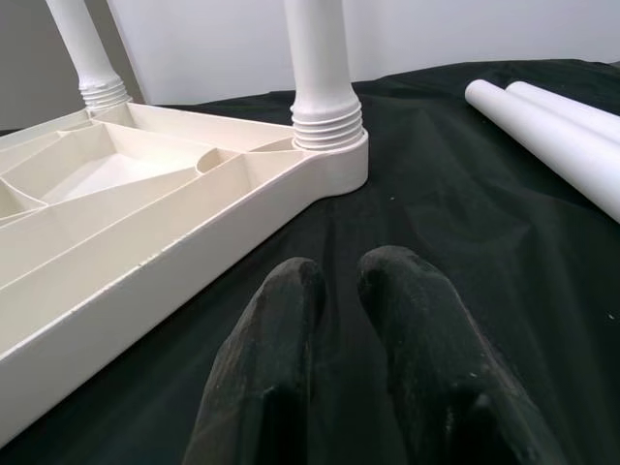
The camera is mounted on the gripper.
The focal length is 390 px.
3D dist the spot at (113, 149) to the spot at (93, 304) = 29.3cm
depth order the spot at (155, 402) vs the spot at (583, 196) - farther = The spot at (583, 196)
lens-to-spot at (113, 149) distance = 39.8cm
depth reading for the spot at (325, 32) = 21.6cm
